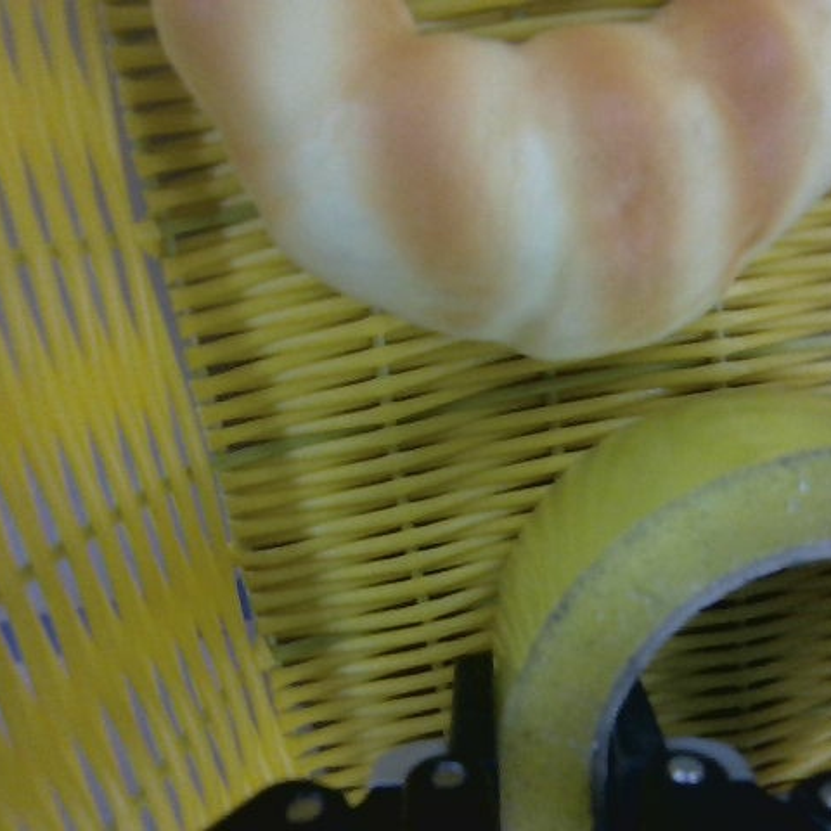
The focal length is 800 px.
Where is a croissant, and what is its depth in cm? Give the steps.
Pixel: (558, 194)
Edges: (537, 37), (537, 355)
Size in the image = 355 - 37 = 318 px
True size ≈ 4.7 cm
Distance from the camera = focal length · true size / size in the image = 800 · 4.7 / 318 = 11.8 cm
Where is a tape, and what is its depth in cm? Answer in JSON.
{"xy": [731, 489], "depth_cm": 11.3}
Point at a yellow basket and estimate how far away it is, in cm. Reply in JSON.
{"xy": [165, 419], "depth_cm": 14.7}
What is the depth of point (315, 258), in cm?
12.0
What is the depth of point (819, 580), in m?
0.18
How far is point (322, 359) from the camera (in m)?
0.15
